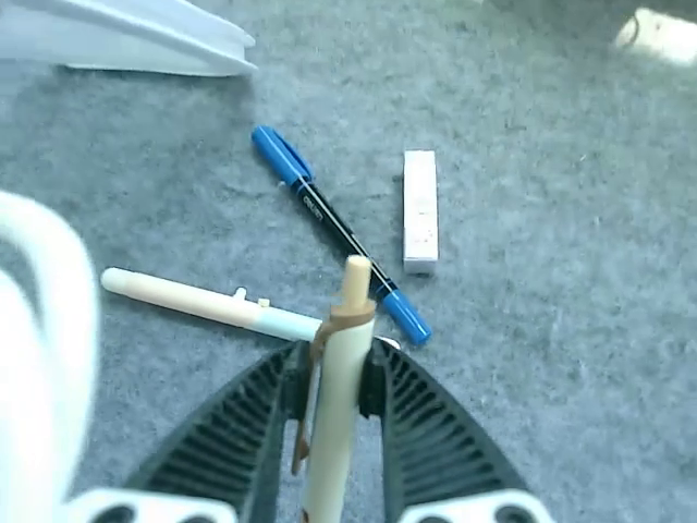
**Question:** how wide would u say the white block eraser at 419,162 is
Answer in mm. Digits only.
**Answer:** 15

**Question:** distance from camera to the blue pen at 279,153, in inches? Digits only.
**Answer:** 9.8

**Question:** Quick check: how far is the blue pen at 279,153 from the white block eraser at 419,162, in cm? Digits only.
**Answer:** 7.1

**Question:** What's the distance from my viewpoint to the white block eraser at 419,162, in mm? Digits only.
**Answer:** 238

